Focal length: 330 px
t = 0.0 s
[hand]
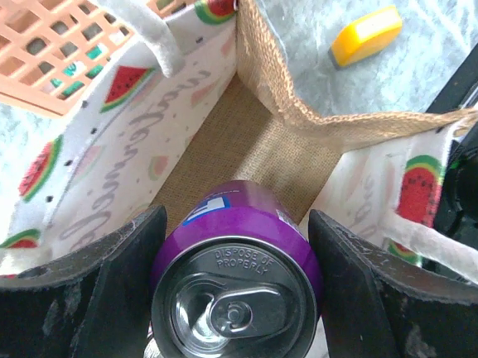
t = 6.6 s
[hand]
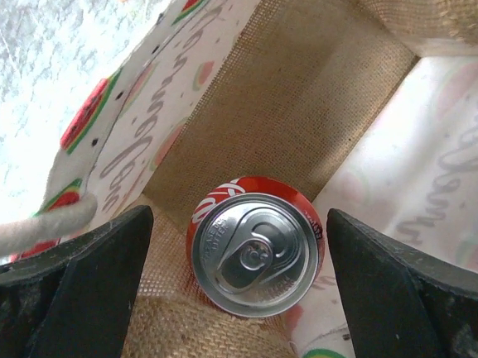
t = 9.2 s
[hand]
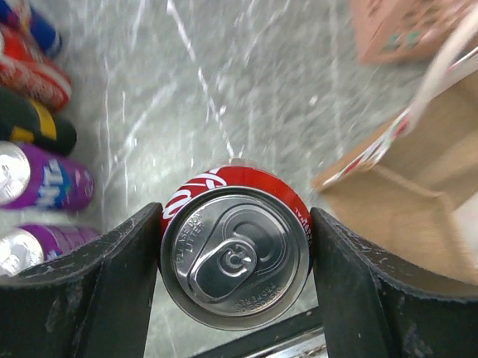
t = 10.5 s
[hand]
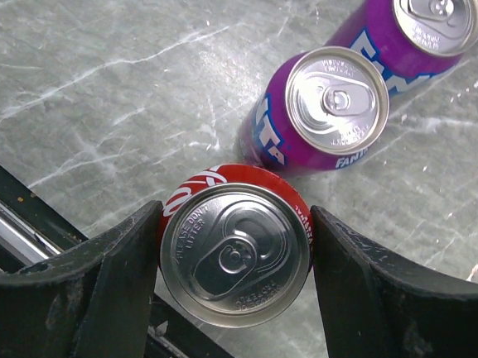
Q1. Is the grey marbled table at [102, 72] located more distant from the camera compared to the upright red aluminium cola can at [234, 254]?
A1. Yes

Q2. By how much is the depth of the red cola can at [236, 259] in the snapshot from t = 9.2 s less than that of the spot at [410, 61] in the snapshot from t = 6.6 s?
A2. 10.9 cm

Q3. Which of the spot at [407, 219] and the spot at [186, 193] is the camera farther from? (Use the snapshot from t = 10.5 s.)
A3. The spot at [407, 219]

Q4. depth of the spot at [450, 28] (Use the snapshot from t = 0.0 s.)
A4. 27.3 cm

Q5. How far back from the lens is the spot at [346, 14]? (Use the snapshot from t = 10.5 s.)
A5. 28.3 cm

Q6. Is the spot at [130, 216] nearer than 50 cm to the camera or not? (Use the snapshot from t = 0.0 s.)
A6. Yes

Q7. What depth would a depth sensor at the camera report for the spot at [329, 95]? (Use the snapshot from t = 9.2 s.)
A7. 39.5 cm

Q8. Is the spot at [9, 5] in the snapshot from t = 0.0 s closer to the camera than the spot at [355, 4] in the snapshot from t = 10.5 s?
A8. Yes

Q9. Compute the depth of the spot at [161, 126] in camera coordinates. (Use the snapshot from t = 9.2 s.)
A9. 40.3 cm

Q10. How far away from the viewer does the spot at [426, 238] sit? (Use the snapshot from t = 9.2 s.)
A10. 26.1 cm

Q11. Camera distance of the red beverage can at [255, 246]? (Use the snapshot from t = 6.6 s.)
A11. 13.8 cm

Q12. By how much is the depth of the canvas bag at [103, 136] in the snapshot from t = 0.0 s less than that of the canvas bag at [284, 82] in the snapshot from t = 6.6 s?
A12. 7.4 cm

